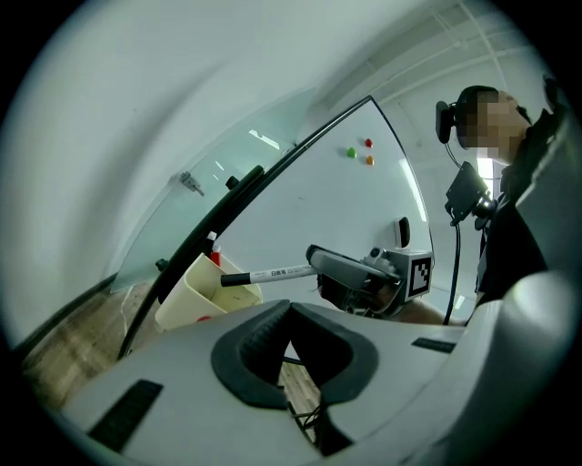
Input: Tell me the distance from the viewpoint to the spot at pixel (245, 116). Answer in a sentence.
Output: Looking through the camera, the spot at pixel (245, 116) is about 0.756 m away.
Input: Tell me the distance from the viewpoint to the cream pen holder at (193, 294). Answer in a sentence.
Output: Looking through the camera, the cream pen holder at (193, 294) is about 0.127 m away.
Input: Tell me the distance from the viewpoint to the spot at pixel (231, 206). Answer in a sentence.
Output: Looking through the camera, the spot at pixel (231, 206) is about 0.224 m away.
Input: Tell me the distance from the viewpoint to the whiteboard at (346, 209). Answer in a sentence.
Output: Looking through the camera, the whiteboard at (346, 209) is about 0.324 m away.
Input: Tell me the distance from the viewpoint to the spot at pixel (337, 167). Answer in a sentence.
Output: Looking through the camera, the spot at pixel (337, 167) is about 0.307 m away.
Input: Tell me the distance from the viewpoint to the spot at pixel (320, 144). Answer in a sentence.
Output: Looking through the camera, the spot at pixel (320, 144) is about 0.285 m away.
